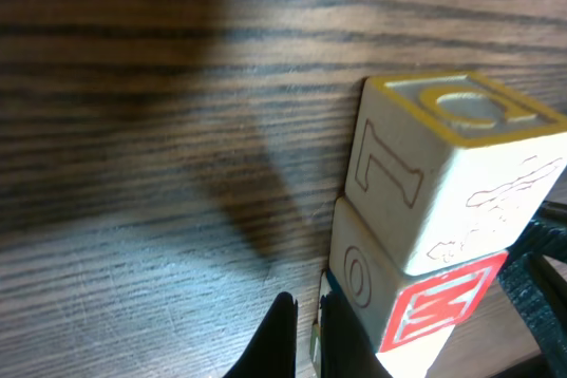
the block at (462, 151) depth (from camera): 51 mm.
the block at (462, 151) breadth: 40 mm.
